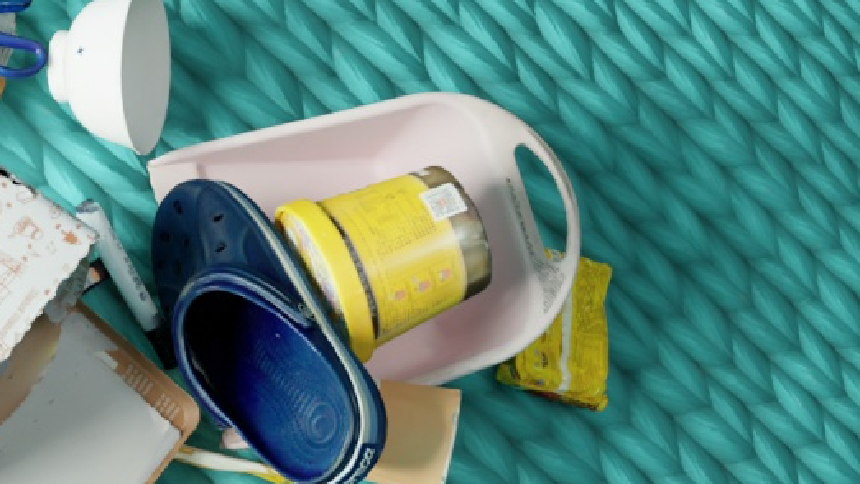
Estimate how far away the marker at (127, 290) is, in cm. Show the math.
Edges: (81, 201), (175, 365)
Real size parallel to the image plane ≈ 12.9 cm
Size in the image = sqrt((175 - 81)^2 + (365 - 201)^2) = 189 px
Focal length ≈ 1510 px
Distance from the camera = focal length * real size / size in the image = 1510 * 12.9 / 189 = 103.1 cm
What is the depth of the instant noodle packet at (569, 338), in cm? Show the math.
Edges: (585, 256), (585, 408)
Real size parallel to the image plane ≈ 12.0 cm
Size in the image = 408 - 256 = 152 px
Distance from the camera = focal length * real size / size in the image = 1510 * 12.0 / 152 = 119.2 cm
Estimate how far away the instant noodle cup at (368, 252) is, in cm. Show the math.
Edges: (319, 289), (469, 198)
Real size parallel to the image plane ≈ 11.8 cm
Size in the image = sqrt((469 - 319)^2 + (289 - 198)^2) = 175 px
Distance from the camera = focal length * real size / size in the image = 1510 * 11.8 / 175 = 101.8 cm
